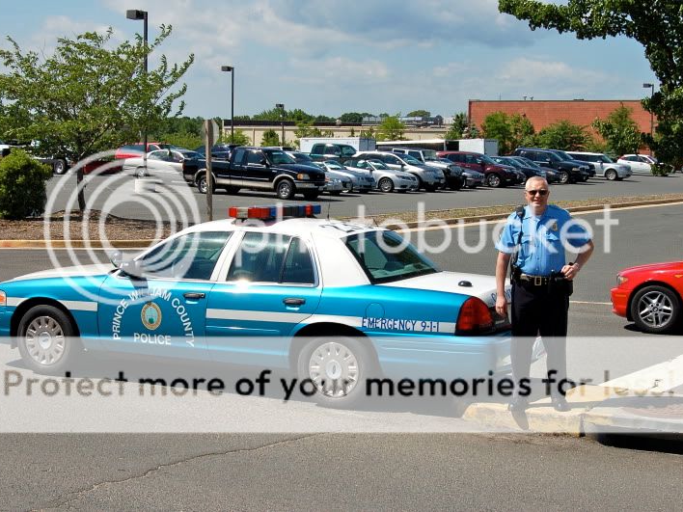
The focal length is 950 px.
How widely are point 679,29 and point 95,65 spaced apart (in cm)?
1595

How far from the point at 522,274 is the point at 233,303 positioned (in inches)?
93.3

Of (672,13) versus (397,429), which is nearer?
(397,429)

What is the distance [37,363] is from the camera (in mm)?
8527

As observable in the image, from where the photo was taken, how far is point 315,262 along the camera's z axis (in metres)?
7.75

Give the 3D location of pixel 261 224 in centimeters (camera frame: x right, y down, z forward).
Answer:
(-68, -27, 816)

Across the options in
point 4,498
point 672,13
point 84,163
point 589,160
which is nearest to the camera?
point 4,498

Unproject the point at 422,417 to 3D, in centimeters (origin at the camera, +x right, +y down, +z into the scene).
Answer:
(63, 126, 743)

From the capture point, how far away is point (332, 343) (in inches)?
297

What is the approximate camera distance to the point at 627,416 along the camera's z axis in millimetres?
6831

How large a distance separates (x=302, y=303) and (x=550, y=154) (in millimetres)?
46998

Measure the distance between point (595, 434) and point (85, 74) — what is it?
1813 centimetres

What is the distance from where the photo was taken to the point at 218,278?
7.98 m

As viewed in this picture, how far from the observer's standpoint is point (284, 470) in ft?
19.9

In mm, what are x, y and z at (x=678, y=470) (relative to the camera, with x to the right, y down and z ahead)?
(2197, 1395, 6222)

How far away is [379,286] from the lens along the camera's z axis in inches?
297

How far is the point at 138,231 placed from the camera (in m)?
22.0

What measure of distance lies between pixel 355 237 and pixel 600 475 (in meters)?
2.95

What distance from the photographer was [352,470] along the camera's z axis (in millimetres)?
6082

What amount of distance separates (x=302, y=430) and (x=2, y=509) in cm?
236

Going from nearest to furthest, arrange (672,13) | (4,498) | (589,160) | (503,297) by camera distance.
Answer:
(4,498) < (503,297) < (672,13) < (589,160)

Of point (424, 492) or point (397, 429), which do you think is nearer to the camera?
point (424, 492)

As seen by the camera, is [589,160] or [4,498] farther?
[589,160]
